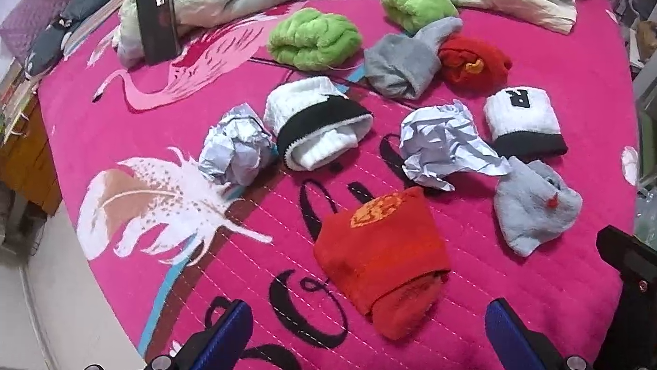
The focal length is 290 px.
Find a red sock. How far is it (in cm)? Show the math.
Pixel: (398, 311)
Edge pixels: (375, 327), (440, 290)
Apparent span = √((440 - 375)² + (327 - 290)²) = 75 px
Physical span ≈ 4.1 cm
Depth = focal length × physical span / apparent span = 290 × 4.1 / 75 = 15.9 cm
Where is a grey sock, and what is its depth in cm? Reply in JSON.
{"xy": [534, 205], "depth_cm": 16.3}
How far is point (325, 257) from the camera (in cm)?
17.1
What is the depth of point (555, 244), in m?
0.194
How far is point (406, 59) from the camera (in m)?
0.221
